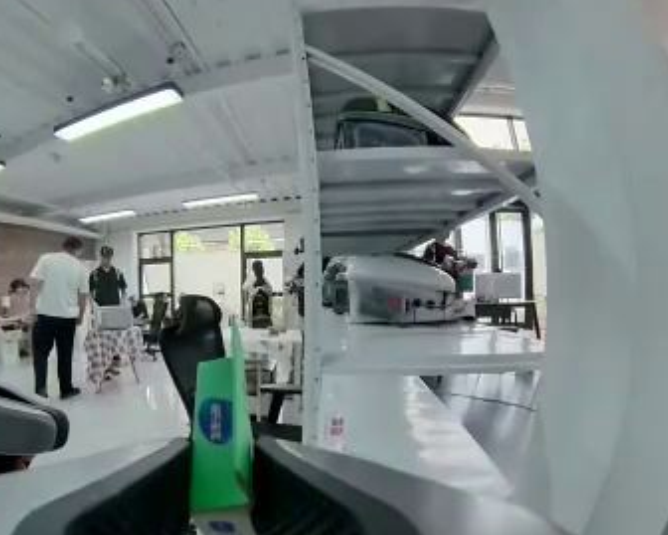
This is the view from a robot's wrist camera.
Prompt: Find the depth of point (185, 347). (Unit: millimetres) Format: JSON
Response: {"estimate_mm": 1123}

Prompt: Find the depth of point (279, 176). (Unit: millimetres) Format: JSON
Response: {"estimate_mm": 4128}

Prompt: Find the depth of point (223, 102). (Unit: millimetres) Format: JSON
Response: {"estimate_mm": 2557}

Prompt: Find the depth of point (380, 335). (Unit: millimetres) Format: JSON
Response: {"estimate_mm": 896}

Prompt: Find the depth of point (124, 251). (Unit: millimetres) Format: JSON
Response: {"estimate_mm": 4026}

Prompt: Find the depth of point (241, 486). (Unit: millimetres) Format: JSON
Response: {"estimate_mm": 73}

